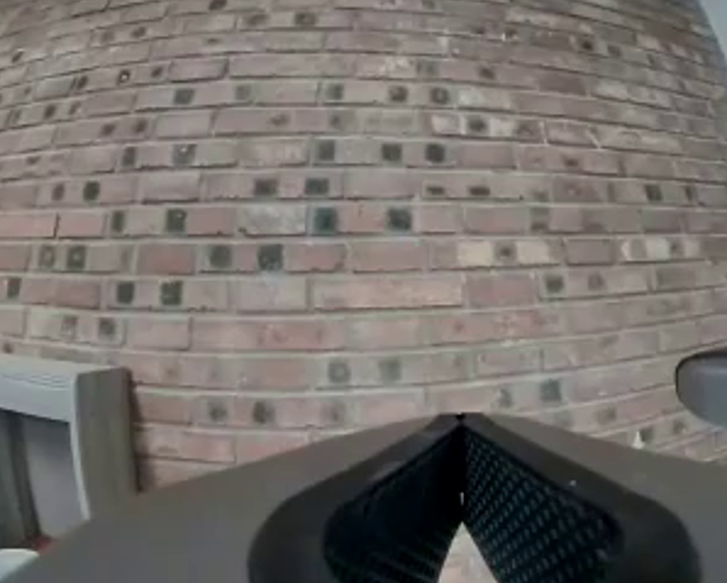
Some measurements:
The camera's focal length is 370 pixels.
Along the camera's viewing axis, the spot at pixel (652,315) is 54 cm out.
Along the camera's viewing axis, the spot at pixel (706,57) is 59 cm out.
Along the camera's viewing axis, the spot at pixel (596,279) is 56 cm out.
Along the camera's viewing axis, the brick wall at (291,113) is 61 cm out.
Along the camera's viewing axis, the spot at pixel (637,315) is 54 cm out.
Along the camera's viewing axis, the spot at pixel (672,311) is 54 cm out.
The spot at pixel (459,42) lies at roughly 61 cm from the camera.
